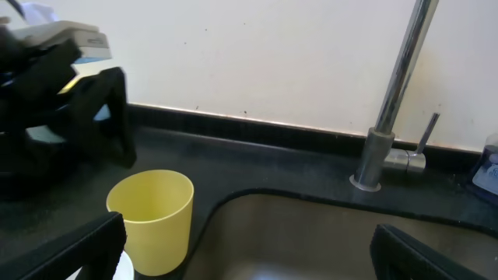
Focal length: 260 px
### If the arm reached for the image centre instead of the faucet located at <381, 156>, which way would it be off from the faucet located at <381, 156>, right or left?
left

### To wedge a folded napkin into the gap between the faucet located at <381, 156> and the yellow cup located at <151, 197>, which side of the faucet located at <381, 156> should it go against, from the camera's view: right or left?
left

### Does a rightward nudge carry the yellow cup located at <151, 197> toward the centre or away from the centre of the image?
toward the centre

